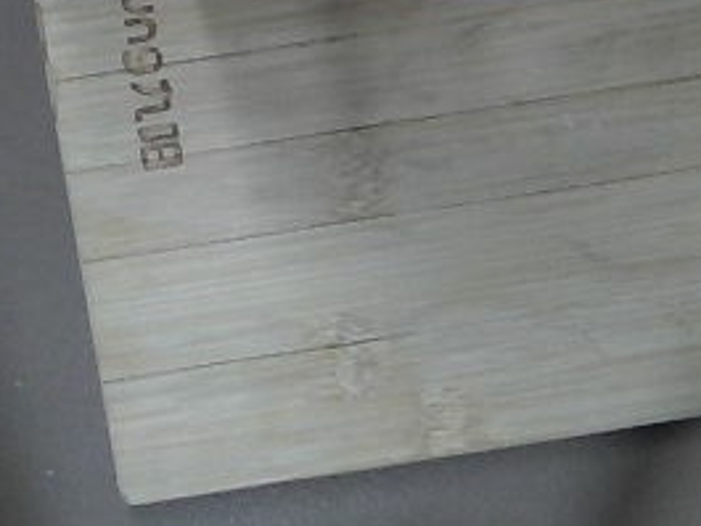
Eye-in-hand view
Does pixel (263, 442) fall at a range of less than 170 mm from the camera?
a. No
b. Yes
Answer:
a
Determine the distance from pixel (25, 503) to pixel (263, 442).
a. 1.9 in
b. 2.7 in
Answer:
b
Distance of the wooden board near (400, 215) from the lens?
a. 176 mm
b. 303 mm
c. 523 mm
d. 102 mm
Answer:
b
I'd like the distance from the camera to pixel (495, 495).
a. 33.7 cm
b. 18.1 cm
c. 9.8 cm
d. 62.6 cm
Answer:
a
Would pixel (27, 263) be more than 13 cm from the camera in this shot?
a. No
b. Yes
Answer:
b
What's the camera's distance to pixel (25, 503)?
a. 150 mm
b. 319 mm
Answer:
b
